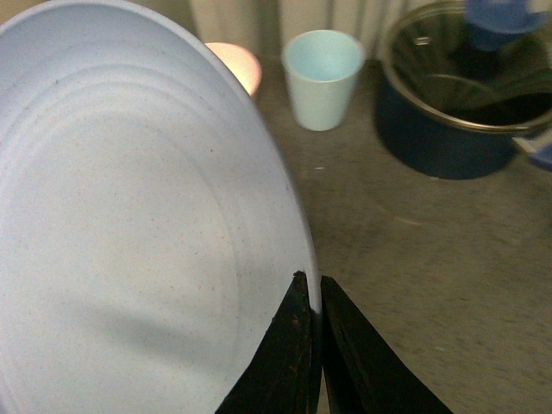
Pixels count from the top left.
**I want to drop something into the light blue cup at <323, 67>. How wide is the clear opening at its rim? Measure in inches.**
3.0

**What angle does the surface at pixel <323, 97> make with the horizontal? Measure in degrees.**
85

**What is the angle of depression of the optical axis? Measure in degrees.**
62

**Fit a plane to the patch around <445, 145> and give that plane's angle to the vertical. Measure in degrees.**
3

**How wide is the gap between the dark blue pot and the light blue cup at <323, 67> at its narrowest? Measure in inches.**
1.0

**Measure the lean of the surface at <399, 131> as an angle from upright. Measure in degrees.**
2

